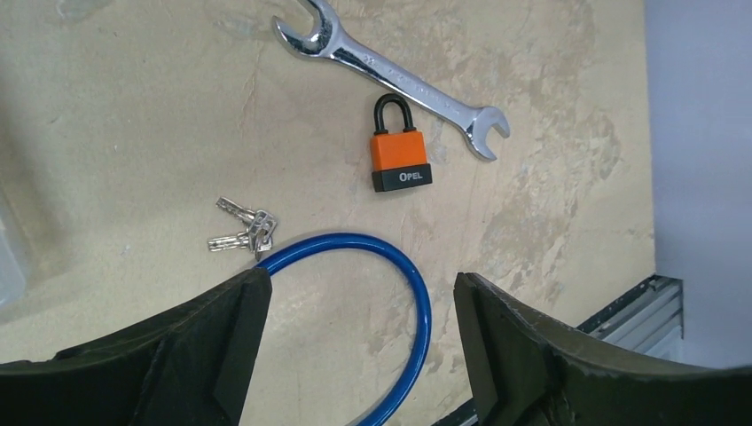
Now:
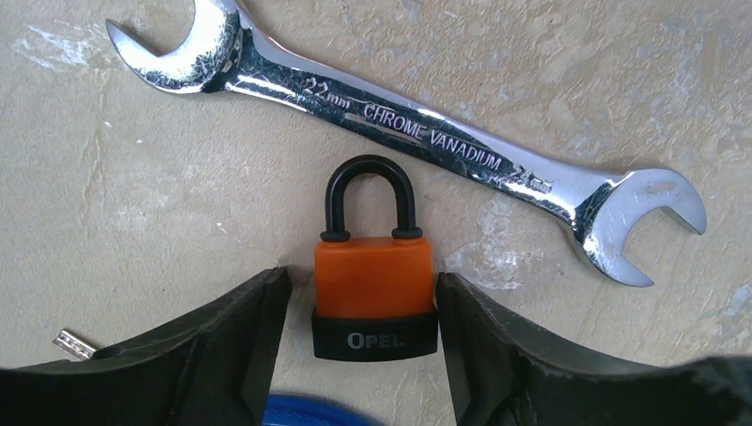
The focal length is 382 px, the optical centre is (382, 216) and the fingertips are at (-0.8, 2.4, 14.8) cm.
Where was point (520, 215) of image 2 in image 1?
[446, 128]
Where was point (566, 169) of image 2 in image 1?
[462, 106]
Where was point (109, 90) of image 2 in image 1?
[262, 52]
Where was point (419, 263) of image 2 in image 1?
[419, 141]
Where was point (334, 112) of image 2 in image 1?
[376, 72]
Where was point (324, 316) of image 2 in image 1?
[380, 170]
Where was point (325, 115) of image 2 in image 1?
[373, 73]
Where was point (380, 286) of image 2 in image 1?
[407, 151]
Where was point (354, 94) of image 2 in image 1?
[384, 64]
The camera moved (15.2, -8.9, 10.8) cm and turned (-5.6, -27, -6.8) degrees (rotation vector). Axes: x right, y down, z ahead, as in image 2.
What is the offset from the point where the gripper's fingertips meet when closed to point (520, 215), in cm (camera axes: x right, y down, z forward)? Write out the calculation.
Match in image 1: (446, 128)
Lens distortion: small
With the camera's turn undone = (446, 128) rotated by (5.6, 27, 6.8) degrees = (688, 84)
Parallax in x = 688 - 520 = 168 px
Pixels from centre = 688 - 382 = 306 px
Depth = (focal length × move right - pixels from centre × move ahead) / parallax = (382 × 15.2 - 306 × 10.8) / 168 = (5806.4 - 3304.8) / 168 = 2501.6 / 168 = 14.9 cm
Right of the camera = (x - centre x) × depth / focal length = (520 - 382) × 14.9 / 382 = 5.4 cm
Down from the camera = (y - centre y) × depth / focal length = (215 - 216) × 14.9 / 382 = 0.0 cm
From the fingertips = (right, down, depth) - fingertips = (5.4, 0.0, 14.9) - (-0.8, 2.4, 14.8) = (6.2, -2.4, 0.1) cm
Between the fingers? no
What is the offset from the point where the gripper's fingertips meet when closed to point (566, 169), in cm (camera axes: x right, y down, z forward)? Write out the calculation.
Match in image 1: (462, 106)
Lens distortion: small
With the camera's turn undone = (462, 106) rotated by (5.6, 27, 6.8) degrees = (719, 54)
Parallax in x = 719 - 566 = 153 px
Pixels from centre = 719 - 382 = 337 px
Depth = (focal length × move right - pixels from centre × move ahead) / parallax = (382 × 15.2 - 337 × 10.8) / 153 = (5806.4 - 3639.6) / 153 = 2166.8 / 153 = 14.2 cm
Right of the camera = (x - centre x) × depth / focal length = (566 - 382) × 14.2 / 382 = 6.8 cm
Down from the camera = (y - centre y) × depth / focal length = (169 - 216) × 14.2 / 382 = -1.7 cm
From the fingertips = (right, down, depth) - fingertips = (6.8, -1.7, 14.2) - (-0.8, 2.4, 14.8) = (7.6, -4.1, -0.6) cm
Between the fingers? no
